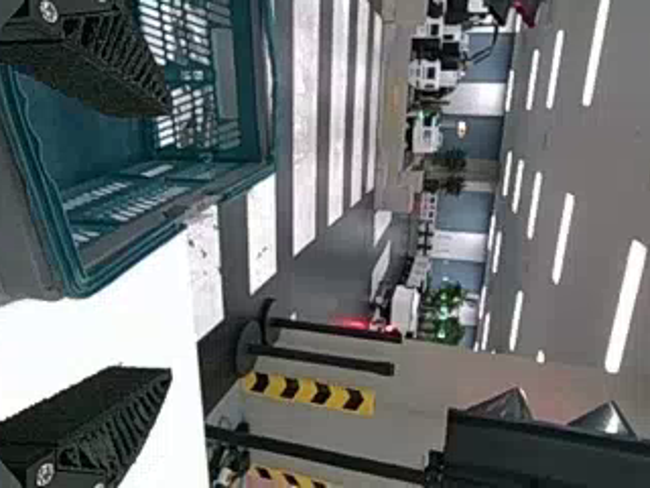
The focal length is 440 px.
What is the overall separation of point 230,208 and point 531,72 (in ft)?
31.46

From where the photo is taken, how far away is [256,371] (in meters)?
2.69

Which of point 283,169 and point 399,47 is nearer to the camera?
point 283,169

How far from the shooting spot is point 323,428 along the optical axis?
2587 mm

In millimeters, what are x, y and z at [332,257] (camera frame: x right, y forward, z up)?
(75, 4441, -132)

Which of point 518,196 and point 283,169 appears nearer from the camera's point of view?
point 283,169

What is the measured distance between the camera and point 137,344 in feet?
1.73

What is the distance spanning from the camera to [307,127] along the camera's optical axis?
3.34 m

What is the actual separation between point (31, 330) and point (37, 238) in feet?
0.74

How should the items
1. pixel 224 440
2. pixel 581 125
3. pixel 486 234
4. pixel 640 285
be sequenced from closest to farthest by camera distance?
pixel 224 440
pixel 640 285
pixel 581 125
pixel 486 234

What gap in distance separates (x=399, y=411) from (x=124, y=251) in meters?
2.42

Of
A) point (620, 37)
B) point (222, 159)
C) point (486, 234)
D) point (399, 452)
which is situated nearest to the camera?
point (222, 159)

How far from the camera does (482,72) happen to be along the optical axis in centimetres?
1326.5

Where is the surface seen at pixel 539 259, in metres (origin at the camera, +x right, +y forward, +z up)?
(3.527, 7.143, -0.250)

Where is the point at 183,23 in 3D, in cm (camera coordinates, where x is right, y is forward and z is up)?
(-14.2, 44.5, 22.3)

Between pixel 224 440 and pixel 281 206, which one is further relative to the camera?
pixel 281 206

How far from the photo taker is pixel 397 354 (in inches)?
118.35

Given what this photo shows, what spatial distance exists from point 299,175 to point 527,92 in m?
8.72

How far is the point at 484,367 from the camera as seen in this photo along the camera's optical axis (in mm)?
2822

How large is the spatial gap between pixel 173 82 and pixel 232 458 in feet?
8.22

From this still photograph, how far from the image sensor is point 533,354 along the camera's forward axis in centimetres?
681.9

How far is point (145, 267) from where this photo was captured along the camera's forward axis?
1.725 feet

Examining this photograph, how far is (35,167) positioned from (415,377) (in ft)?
8.94
